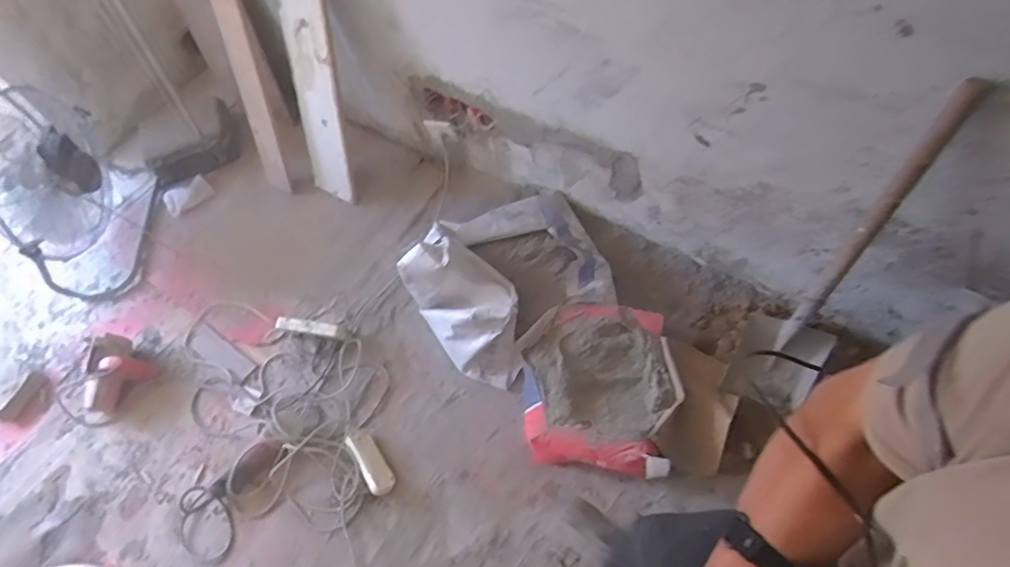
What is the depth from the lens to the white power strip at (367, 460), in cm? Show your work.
Opposite edges: (355, 432), (387, 493)
True size across the line of sight ≈ 16.9 cm
Size in the image = √((387 - 355)² + (493 - 432)²) = 69 px
Focal length ≈ 570 px
Distance = focal length · true size / size in the image = 570 · 16.9 / 69 = 139.6 cm
